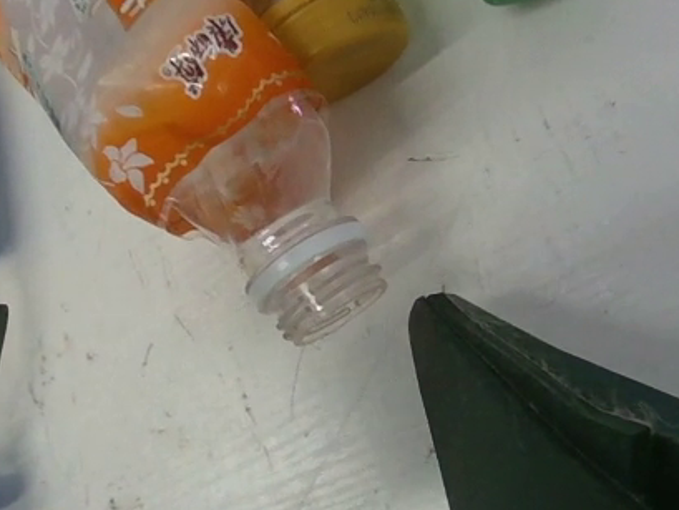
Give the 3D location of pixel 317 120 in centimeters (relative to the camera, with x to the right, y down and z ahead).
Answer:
(-0.5, -3.2, 17.0)

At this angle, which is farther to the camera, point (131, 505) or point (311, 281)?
point (131, 505)

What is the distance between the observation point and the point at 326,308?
15.9 centimetres

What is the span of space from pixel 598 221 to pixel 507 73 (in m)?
0.044

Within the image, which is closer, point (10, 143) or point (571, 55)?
point (571, 55)

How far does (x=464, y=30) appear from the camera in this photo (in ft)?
0.650

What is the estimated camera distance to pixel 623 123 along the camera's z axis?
0.181m

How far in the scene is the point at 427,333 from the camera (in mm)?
147

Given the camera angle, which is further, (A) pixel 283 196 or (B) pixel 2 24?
(B) pixel 2 24

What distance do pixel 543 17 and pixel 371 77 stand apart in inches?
1.81

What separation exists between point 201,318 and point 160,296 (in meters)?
0.018

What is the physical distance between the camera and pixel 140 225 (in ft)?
0.774

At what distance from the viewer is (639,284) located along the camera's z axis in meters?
0.176

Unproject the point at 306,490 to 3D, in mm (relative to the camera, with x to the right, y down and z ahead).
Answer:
(-10, 65, 203)

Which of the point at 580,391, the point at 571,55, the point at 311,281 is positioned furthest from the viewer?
the point at 571,55

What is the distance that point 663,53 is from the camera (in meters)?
0.179

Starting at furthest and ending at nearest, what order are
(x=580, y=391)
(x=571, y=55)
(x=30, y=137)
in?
(x=30, y=137) → (x=571, y=55) → (x=580, y=391)

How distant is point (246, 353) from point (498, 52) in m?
0.109

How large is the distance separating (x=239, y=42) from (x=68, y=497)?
16.5 cm

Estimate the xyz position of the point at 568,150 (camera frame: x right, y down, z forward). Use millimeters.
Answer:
(55, -26, 185)

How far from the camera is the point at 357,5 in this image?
17.5 centimetres

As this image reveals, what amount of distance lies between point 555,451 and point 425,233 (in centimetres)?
10.5

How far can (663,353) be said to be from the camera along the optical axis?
0.569 ft
